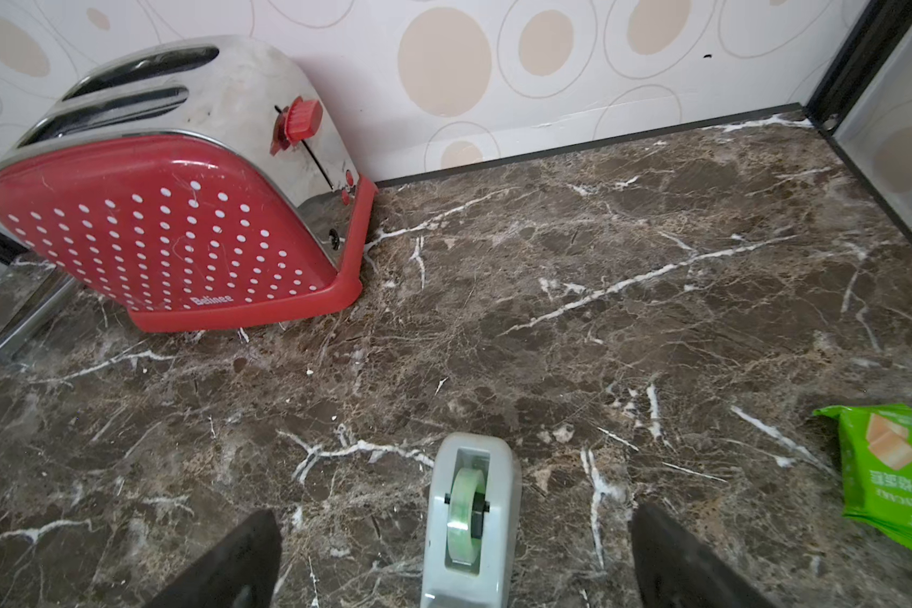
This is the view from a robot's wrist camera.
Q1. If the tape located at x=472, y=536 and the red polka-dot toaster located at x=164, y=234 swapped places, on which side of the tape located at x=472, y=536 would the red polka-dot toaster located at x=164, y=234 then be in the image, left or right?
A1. Right

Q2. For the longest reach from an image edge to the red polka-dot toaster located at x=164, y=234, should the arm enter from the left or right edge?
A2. Right

